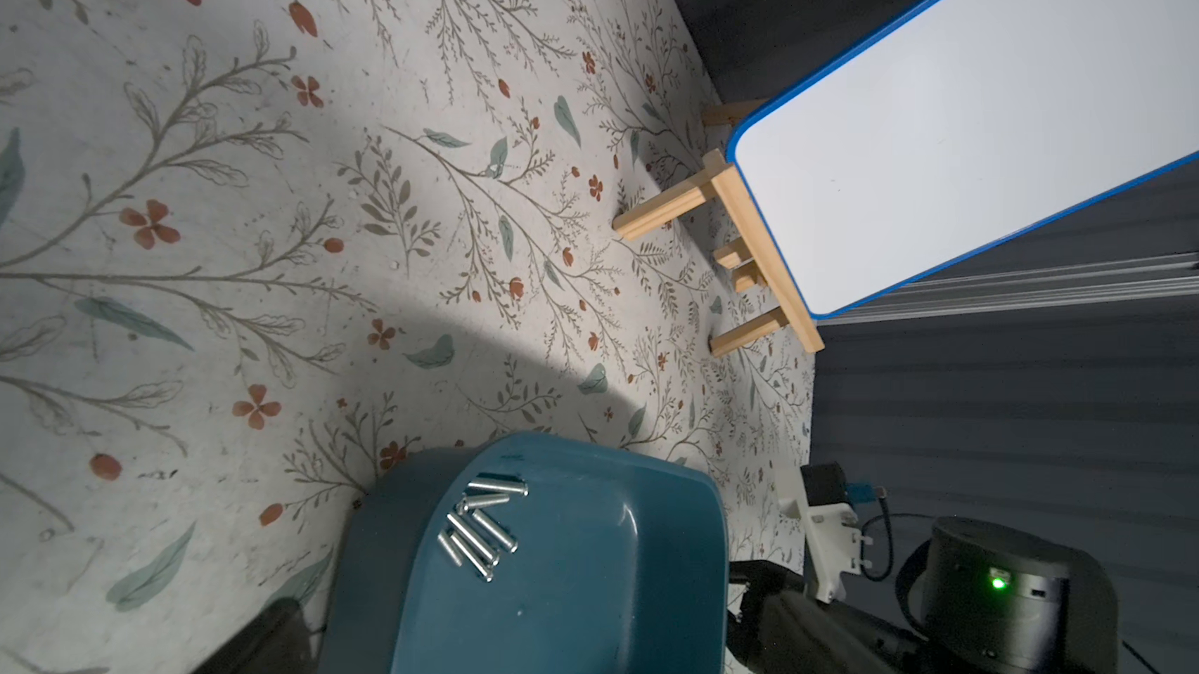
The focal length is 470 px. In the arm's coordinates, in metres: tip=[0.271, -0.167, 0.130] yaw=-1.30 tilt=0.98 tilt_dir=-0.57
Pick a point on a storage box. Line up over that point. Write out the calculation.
Storage box: at (551, 659)
Going straight down, the gripper lands at: (295, 528)
Offset right in the image ≈ 0.145 m
Offset up in the image ≈ -0.092 m
Image right, in the arm's axes = (cos(yaw), sin(yaw)) = (cos(-1.30), sin(-1.30)) = (0.267, -0.964)
Image up, in the arm's axes = (-sin(yaw), cos(yaw)) = (0.964, 0.267)
Move = offset right * image right + offset up * image up = 0.145 * (0.267, -0.964) + (-0.092) * (0.964, 0.267) = (-0.050, -0.164) m
New position = tip + move = (0.271, -0.167) + (-0.050, -0.164) = (0.221, -0.331) m
Length of the move = sqrt((-0.050)^2 + (-0.164)^2) = 0.171 m
Lined up to begin with (within 0.02 m)? 0.171 >= 0.02, so no
